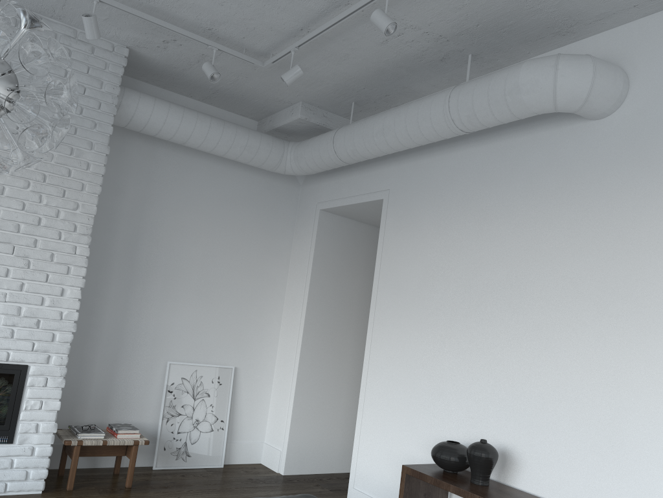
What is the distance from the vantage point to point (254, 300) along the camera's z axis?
549 centimetres

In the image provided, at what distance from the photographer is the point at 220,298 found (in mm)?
5289

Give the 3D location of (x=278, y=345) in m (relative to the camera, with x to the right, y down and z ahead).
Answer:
(-0.52, 0.95, 5.61)

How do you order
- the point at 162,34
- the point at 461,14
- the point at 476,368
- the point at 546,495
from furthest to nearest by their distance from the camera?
the point at 162,34
the point at 476,368
the point at 461,14
the point at 546,495

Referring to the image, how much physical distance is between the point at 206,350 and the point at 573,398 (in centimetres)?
324

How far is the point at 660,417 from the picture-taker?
2.67 m

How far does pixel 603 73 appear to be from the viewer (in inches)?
119

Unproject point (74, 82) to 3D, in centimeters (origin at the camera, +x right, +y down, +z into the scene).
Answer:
(-83, -54, 185)

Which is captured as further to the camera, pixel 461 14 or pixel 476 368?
pixel 476 368

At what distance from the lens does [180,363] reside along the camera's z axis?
16.5 ft

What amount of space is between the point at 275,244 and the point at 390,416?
7.15 ft

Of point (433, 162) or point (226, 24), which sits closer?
point (226, 24)

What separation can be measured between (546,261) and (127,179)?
3401mm

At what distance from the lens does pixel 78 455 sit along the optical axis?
405cm

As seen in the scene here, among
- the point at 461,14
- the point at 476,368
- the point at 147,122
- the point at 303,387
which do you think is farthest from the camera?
the point at 303,387

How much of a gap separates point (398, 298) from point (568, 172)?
1550mm

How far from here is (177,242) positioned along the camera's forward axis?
5073mm

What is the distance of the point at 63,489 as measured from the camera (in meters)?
4.01

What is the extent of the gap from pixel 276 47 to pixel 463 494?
10.0 feet

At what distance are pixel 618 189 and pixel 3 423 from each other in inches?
158

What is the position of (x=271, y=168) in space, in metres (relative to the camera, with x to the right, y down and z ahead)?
(-0.54, -0.73, 5.21)

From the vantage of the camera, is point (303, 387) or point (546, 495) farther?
point (303, 387)

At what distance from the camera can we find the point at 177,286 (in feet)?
16.6
